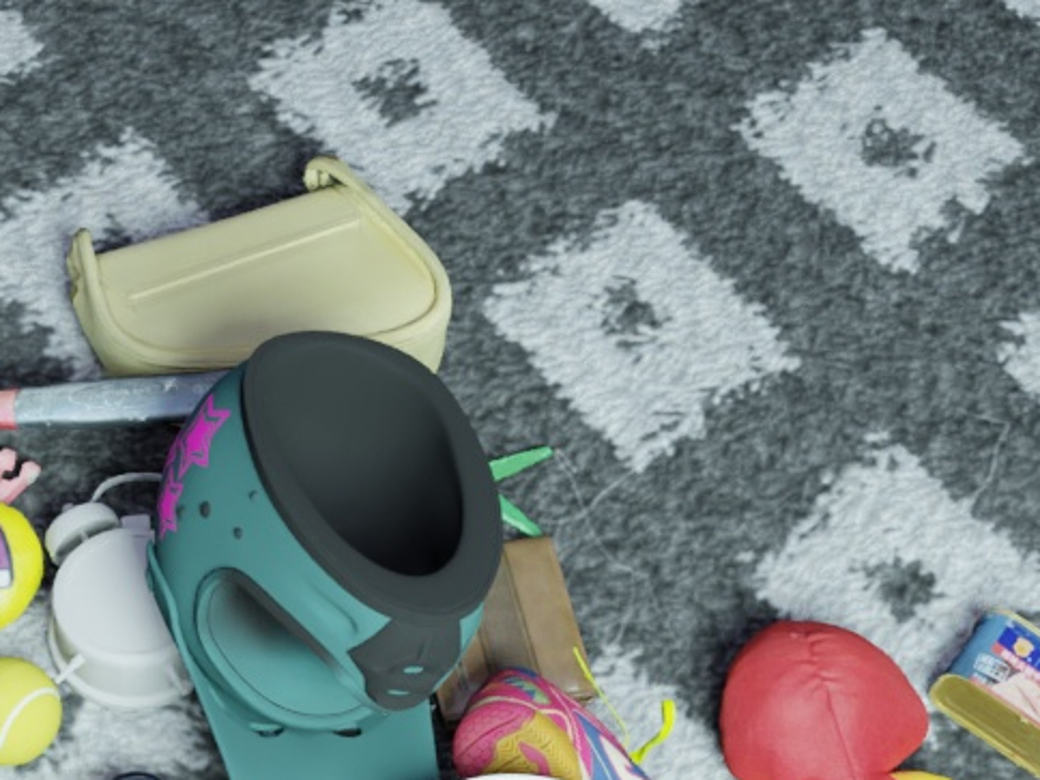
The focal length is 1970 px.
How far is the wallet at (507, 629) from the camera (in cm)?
122.5
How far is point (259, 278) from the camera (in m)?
1.250
